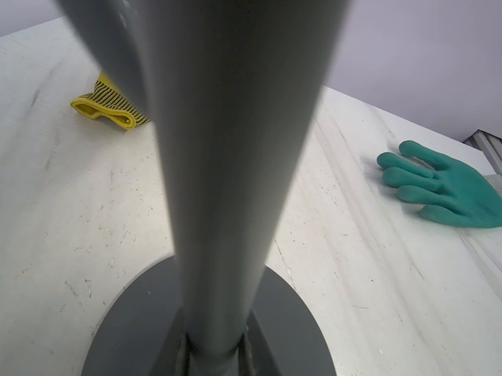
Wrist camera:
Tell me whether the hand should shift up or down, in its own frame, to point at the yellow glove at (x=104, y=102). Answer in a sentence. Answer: For pointing at the yellow glove at (x=104, y=102), the required vertical shift in the gripper's own frame is up.
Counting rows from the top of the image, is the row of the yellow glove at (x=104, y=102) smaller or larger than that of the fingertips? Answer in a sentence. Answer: The row number is smaller for the yellow glove at (x=104, y=102).
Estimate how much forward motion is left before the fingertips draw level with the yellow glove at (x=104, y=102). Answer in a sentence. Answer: Projected onto the approach axis, the distance from the fingertips to the yellow glove at (x=104, y=102) comes to 18.5 centimeters.
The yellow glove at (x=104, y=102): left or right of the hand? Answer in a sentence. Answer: In the photo, the yellow glove at (x=104, y=102) is found to the left of the gripper.
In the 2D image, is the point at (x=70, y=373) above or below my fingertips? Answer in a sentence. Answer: In the 2D image, the point at (x=70, y=373) is below the fingertips.
